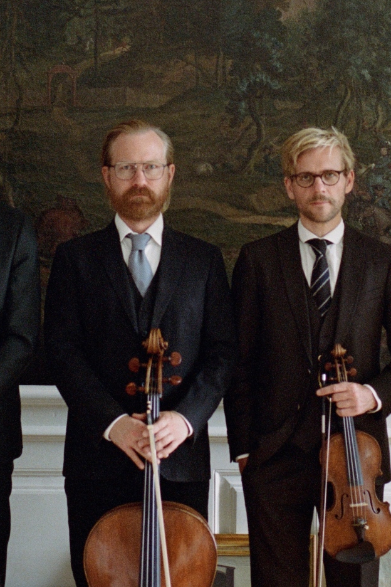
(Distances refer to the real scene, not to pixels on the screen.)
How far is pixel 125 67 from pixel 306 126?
0.69 metres

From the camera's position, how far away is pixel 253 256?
3106 millimetres

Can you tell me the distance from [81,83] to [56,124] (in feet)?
0.57

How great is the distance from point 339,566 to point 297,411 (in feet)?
1.39

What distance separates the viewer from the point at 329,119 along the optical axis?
386cm

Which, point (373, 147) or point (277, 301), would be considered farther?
point (373, 147)

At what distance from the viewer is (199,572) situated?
2705mm

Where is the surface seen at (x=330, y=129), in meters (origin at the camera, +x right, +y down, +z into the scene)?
(0.39, -0.47, 3.09)

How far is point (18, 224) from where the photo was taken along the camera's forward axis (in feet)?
10.3

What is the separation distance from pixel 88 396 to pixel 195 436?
311mm

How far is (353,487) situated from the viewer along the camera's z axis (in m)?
2.78

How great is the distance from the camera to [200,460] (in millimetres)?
2995

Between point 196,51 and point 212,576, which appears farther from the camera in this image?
point 196,51

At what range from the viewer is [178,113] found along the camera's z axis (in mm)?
3852

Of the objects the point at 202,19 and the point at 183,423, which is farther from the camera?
the point at 202,19

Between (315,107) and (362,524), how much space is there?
165cm

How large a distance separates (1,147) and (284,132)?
39.9 inches

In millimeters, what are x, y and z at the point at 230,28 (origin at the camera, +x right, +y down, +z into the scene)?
(127, -953, 3843)

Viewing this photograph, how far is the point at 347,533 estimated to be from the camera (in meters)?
2.79

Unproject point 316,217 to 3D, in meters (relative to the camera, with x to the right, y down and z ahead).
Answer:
(0.34, -0.21, 3.02)

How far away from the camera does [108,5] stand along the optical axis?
3.85m
